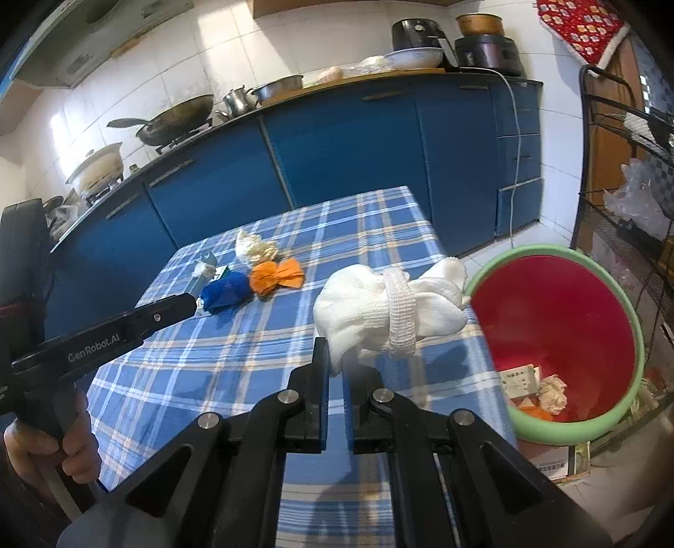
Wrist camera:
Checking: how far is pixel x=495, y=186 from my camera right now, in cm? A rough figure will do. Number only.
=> 95
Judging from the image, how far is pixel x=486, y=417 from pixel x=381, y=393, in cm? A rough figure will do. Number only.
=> 13
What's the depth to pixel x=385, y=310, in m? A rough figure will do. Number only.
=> 0.11
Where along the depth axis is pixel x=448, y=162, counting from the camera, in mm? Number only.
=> 832
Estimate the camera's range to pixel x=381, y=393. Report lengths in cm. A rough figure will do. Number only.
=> 8
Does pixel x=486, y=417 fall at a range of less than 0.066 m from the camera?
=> No
